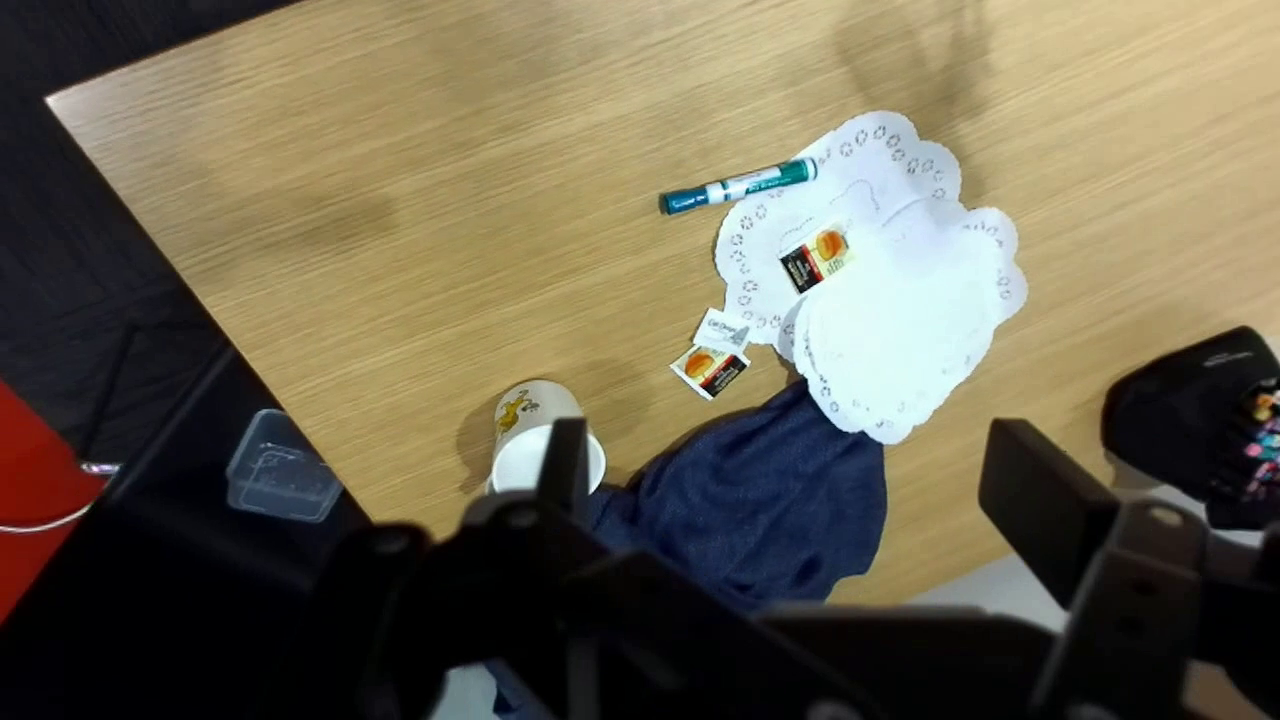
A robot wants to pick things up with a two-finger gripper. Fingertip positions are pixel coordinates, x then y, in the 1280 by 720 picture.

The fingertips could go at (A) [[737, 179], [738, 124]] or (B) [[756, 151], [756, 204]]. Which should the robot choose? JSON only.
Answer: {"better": "B", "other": "finger_hits_object"}

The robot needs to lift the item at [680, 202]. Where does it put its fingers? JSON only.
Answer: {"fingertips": [[734, 162], [739, 204]]}

